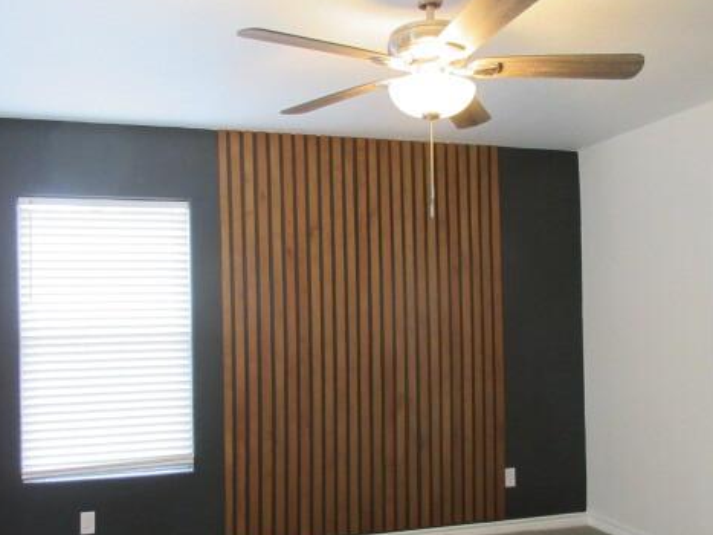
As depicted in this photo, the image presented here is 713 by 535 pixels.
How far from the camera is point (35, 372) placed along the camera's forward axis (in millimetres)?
3528

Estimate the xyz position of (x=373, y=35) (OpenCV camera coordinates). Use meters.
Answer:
(0.06, -0.85, 2.57)

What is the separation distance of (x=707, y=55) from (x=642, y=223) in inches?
51.7

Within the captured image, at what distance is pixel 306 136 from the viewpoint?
13.2ft

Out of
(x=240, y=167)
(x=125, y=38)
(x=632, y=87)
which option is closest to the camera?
(x=125, y=38)

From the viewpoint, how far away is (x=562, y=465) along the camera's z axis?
4.35 meters

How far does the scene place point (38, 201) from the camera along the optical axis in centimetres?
362

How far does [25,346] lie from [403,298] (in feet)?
6.92

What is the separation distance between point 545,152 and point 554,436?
1.84 m

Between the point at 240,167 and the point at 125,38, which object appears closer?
the point at 125,38

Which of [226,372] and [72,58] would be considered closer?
[72,58]

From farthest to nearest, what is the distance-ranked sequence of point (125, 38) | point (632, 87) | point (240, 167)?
point (240, 167) > point (632, 87) > point (125, 38)

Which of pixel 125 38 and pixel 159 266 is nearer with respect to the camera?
pixel 125 38

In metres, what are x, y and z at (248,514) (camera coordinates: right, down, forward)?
(-0.61, 1.38, 3.77)

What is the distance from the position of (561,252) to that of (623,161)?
69 centimetres

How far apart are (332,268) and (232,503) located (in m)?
1.44

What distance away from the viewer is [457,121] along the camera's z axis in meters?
2.65

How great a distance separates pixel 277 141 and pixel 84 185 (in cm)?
108

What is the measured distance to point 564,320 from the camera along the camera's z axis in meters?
4.45

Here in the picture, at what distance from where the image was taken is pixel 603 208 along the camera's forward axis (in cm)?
432

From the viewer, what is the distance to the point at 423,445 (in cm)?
409

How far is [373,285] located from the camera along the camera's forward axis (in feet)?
13.4

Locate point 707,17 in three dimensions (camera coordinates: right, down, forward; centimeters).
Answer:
(124, -88, 249)
